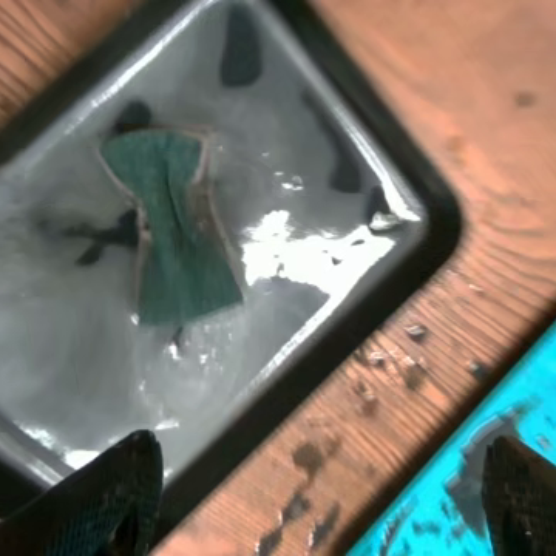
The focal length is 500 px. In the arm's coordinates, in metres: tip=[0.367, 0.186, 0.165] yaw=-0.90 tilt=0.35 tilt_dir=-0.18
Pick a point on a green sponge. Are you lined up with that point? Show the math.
Green sponge: at (155, 156)
Spot straight below the gripper: (233, 275)
Gap right in the picture: about -0.033 m
Gap up in the picture: about 0.056 m
Picture right, in the arm's axes = (cos(yaw), sin(yaw)) = (cos(-0.90), sin(-0.90)) = (0.622, -0.783)
Picture up, in the arm's axes = (-sin(yaw), cos(yaw)) = (0.783, 0.622)
Move = gap right * picture right + gap up * picture up = -0.033 * (0.622, -0.783) + 0.056 * (0.783, 0.622) = (0.023, 0.061) m
Target = tip + move = (0.367, 0.186) + (0.023, 0.061) = (0.390, 0.247) m
Length of the move = sqrt(0.023^2 + 0.061^2) = 0.065 m
Lined up (within 0.02 m)? 0.065 >= 0.02, so no
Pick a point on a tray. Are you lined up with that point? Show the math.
Tray: at (0, 371)
Spot straight below the gripper: (233, 275)
Gap right in the picture: about -0.115 m
Gap up in the picture: about -0.048 m
Picture right, in the arm's axes = (cos(yaw), sin(yaw)) = (cos(-0.90), sin(-0.90)) = (0.622, -0.783)
Picture up, in the arm's axes = (-sin(yaw), cos(yaw)) = (0.783, 0.622)
Move = gap right * picture right + gap up * picture up = -0.115 * (0.622, -0.783) + (-0.048) * (0.783, 0.622) = (-0.109, 0.060) m
Target = tip + move = (0.367, 0.186) + (-0.109, 0.060) = (0.258, 0.246) m
Length of the move = sqrt((-0.109)^2 + 0.060^2) = 0.124 m
Lined up (within 0.02 m)? 0.124 >= 0.02, so no
